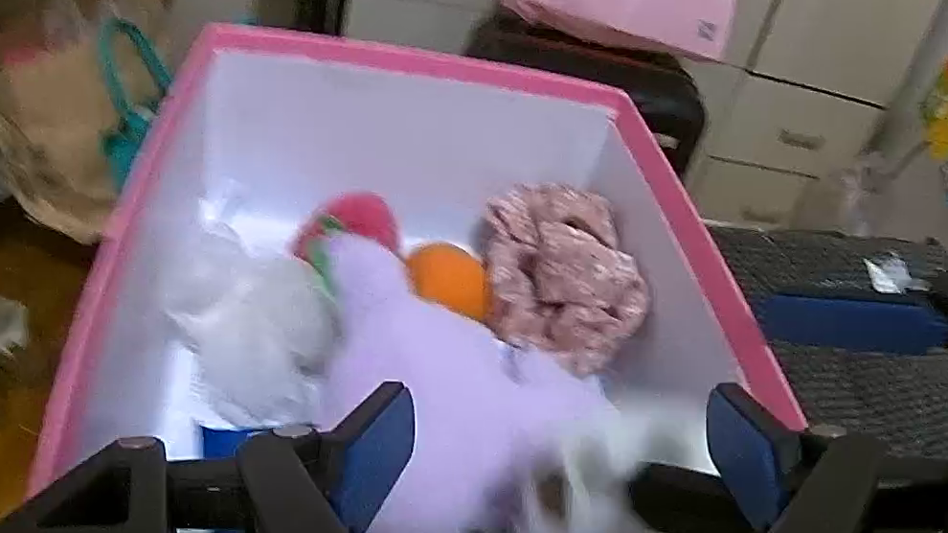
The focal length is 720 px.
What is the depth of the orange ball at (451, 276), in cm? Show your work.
Real span ≈ 3.9 cm
Edge pixels: (406, 257), (487, 292)
Apparent span = √((487 − 406)² + (292 − 257)²) = 88 px
Depth = focal length × real span ÷ apparent span = 720 × 3.9 ÷ 88 = 31.9 cm
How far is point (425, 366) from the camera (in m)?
0.21
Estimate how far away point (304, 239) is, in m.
0.30
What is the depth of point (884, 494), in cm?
8.3
